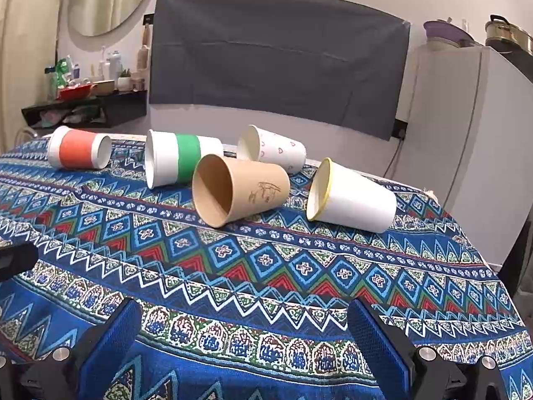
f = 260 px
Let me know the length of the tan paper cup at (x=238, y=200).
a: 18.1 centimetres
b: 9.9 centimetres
b

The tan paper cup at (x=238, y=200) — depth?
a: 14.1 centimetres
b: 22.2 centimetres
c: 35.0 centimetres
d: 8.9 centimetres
b

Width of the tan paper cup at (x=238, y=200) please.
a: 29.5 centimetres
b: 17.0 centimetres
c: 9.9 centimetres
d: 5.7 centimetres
d

